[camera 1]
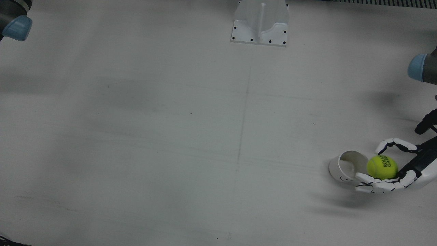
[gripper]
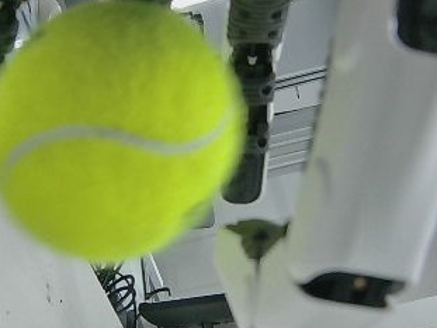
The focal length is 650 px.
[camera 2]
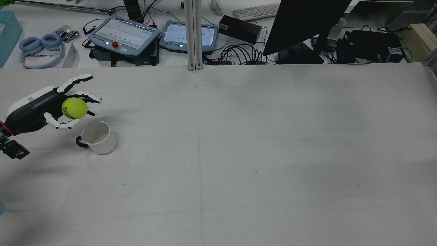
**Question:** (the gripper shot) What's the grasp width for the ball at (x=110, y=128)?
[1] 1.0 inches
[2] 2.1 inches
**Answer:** [2] 2.1 inches

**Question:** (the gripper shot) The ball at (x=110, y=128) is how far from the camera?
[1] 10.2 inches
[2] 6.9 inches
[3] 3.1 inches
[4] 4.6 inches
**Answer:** [4] 4.6 inches

